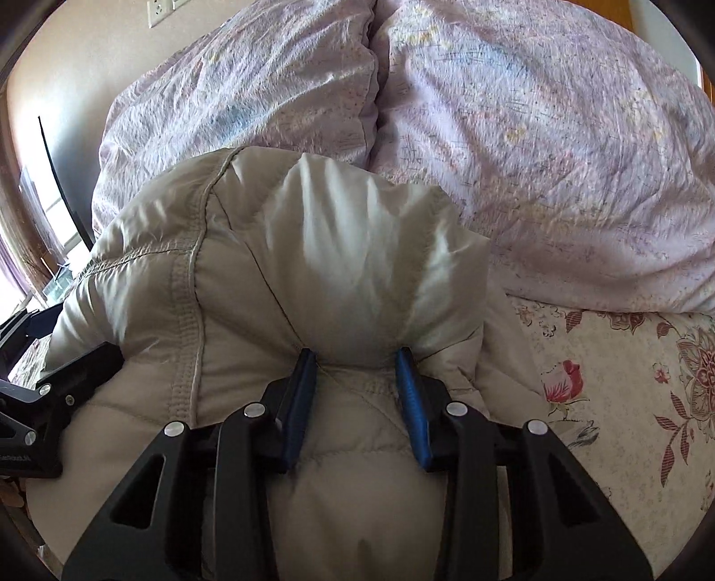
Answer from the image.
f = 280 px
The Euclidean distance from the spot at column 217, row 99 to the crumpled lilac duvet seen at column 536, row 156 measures 31.7 cm.
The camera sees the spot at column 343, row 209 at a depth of 11.2 cm.
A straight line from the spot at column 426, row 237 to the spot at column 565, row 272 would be 17.2 cm long.
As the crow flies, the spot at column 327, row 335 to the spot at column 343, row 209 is 5.4 cm.
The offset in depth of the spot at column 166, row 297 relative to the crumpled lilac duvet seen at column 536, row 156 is -6.5 cm.
